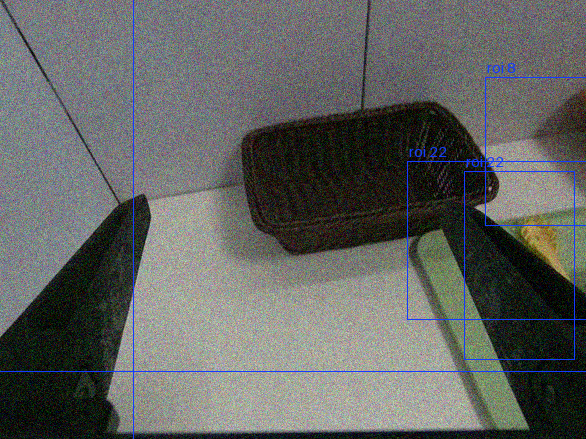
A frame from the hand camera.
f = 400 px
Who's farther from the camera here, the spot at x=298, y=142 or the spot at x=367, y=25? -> The spot at x=298, y=142.
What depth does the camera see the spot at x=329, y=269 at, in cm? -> About 52.4 cm.
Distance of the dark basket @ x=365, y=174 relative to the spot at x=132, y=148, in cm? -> About 35.5 cm.
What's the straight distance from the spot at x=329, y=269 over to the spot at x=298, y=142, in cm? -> About 19.1 cm.
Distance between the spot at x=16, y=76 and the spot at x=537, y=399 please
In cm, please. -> About 51.9 cm.
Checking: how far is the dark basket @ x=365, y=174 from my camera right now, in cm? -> About 62.4 cm.
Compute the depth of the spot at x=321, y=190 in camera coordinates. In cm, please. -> About 60.7 cm.
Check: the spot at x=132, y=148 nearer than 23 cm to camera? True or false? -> False.
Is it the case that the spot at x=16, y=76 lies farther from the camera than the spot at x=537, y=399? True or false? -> True.
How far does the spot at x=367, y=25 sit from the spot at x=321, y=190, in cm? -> About 23.3 cm.
